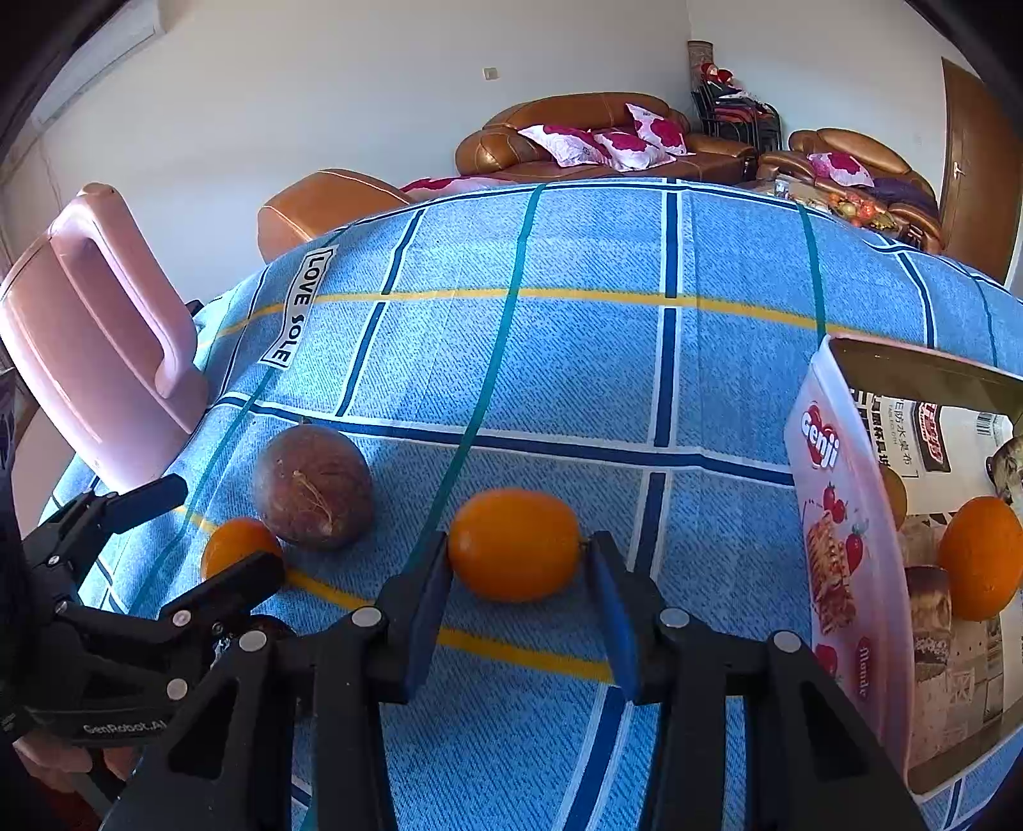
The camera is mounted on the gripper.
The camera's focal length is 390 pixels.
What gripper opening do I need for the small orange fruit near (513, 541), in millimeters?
Probably around 37 millimeters.

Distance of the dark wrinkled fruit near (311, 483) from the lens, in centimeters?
Its depth is about 11.4 centimeters.

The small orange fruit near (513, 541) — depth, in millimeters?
I'd estimate 102 millimeters.

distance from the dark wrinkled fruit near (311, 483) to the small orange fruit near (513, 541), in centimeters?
Approximately 6.7 centimeters.

